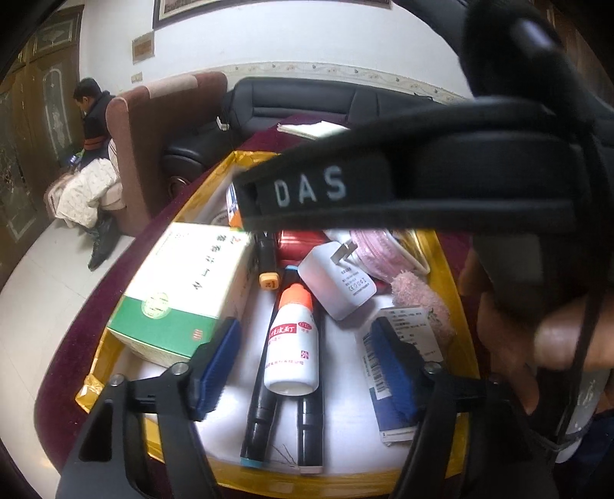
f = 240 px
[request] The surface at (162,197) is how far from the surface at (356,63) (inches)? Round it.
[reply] roughly 60 in
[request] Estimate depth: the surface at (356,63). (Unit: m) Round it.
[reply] roughly 1.17 m
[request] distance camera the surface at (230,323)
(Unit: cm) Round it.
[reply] roughly 10 cm
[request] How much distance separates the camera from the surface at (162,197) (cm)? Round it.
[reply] roughly 116 cm
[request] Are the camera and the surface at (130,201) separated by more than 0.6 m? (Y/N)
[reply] Y
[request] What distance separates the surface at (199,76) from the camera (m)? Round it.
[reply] roughly 1.05 m
